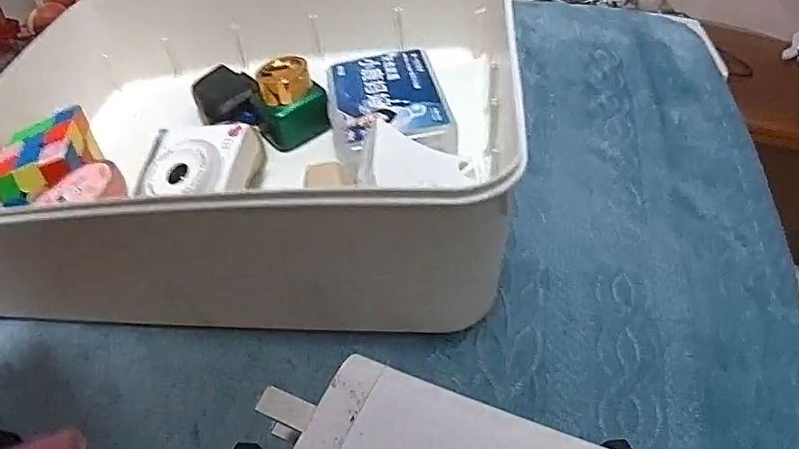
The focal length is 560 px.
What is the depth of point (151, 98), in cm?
35.3
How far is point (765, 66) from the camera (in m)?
0.894
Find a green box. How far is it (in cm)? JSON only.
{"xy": [295, 118], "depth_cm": 28.6}
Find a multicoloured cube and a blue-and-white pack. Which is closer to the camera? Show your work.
Multicoloured cube: pixel (46, 158), depth ≈ 23.4 cm
Blue-and-white pack: pixel (390, 90), depth ≈ 26.9 cm
Compare the depths: 23.4 < 26.9
Closer to the camera: multicoloured cube
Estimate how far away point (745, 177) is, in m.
0.267
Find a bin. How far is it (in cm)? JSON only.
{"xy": [245, 262], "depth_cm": 18.1}
